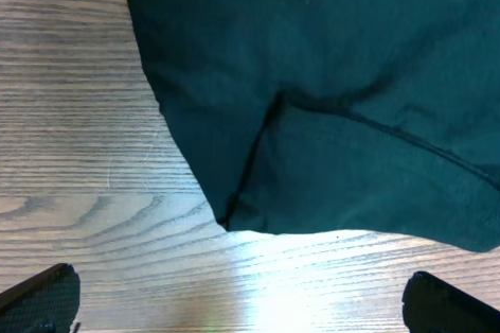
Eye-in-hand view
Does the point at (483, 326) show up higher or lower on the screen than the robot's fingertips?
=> Lower.
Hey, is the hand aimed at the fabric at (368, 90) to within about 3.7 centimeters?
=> No
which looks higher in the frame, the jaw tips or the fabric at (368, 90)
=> The fabric at (368, 90).
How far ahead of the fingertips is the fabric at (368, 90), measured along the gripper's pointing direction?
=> About 9.2 centimeters.
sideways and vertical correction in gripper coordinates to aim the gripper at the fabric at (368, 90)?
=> Right by 6.0 centimeters / up by 3.0 centimeters.
